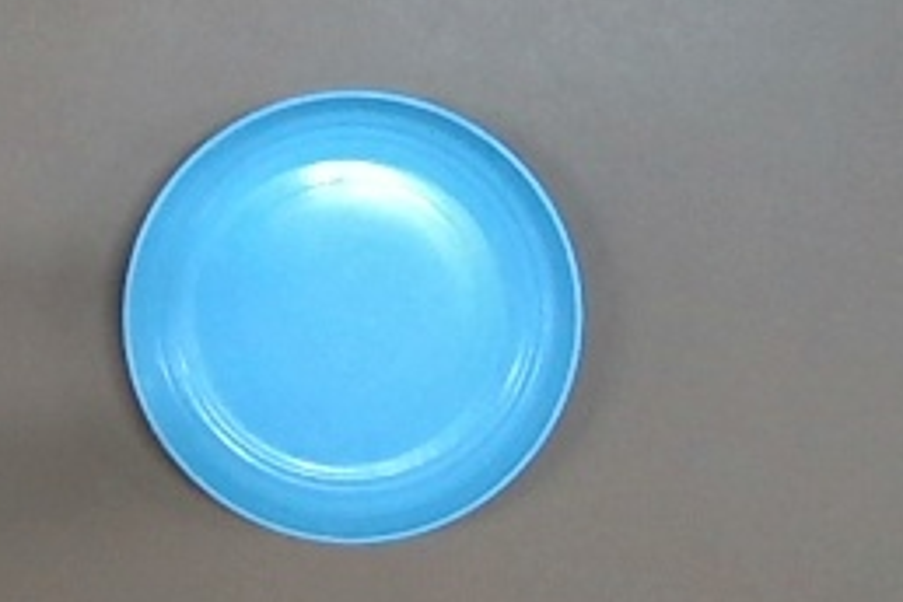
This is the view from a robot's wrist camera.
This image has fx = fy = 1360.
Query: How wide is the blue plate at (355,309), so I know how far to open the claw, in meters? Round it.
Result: 0.20 meters
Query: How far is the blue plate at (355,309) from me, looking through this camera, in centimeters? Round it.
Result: 60 centimeters
